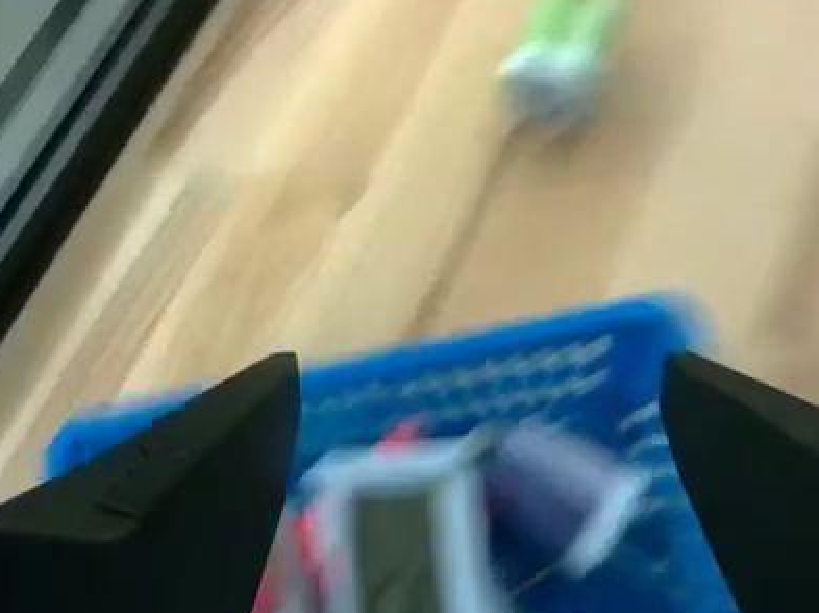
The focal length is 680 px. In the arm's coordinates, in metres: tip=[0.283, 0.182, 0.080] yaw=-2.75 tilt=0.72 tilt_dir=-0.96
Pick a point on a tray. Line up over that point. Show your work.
Tray: at (588, 368)
Where the gripper would land: (518, 425)
Offset right in the image ≈ 0.018 m
Offset up in the image ≈ 0.012 m
Image right, in the arm's axes = (cos(yaw), sin(yaw)) = (cos(-2.75), sin(-2.75)) = (-0.924, -0.382)
Image up, in the arm's axes = (-sin(yaw), cos(yaw)) = (0.382, -0.924)
Move = offset right × image right + offset up × image up = 0.018 × (-0.924, -0.382) + 0.012 × (0.382, -0.924) = (-0.012, -0.018) m
New position = tip + move = (0.283, 0.182) + (-0.012, -0.018) = (0.271, 0.164) m
Length of the move = √((-0.012)² + (-0.018)²) = 0.022 m
Lined up already (within 0.02 m)? 0.022 ≥ 0.02, so no
